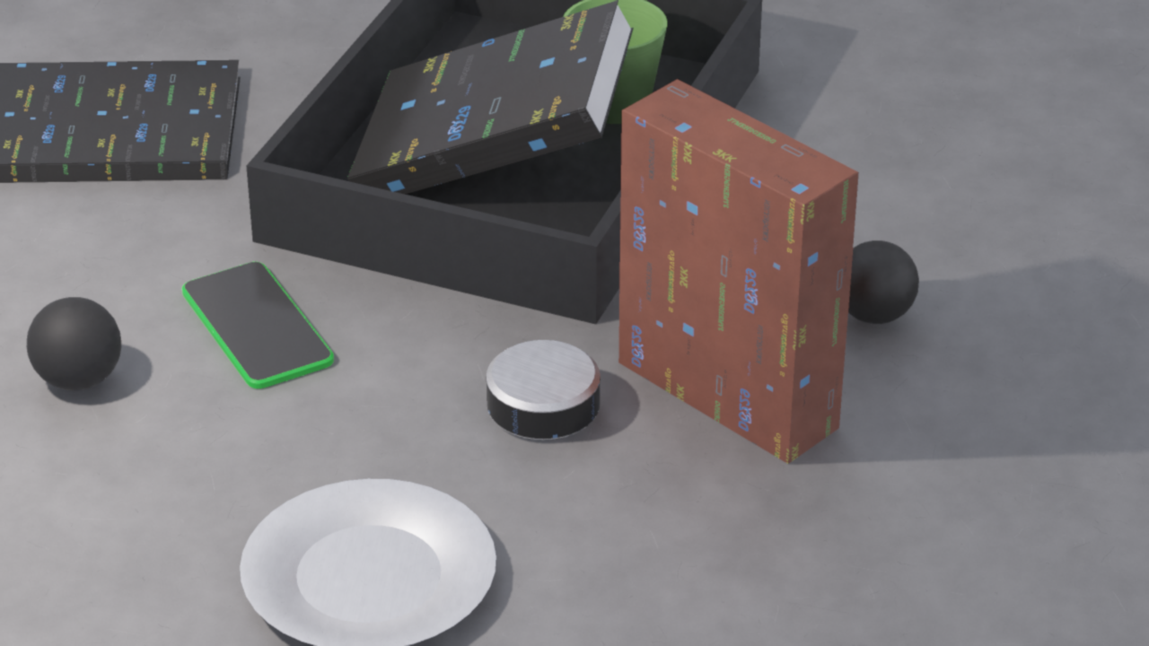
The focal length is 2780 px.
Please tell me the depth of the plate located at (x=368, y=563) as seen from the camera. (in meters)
1.95
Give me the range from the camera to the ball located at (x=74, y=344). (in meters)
2.06
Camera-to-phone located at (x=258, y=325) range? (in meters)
2.16
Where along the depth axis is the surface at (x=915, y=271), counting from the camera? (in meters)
2.15
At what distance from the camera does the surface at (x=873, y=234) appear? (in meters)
2.27
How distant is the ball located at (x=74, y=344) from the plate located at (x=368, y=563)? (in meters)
0.30
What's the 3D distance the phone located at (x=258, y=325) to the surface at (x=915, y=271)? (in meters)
0.51
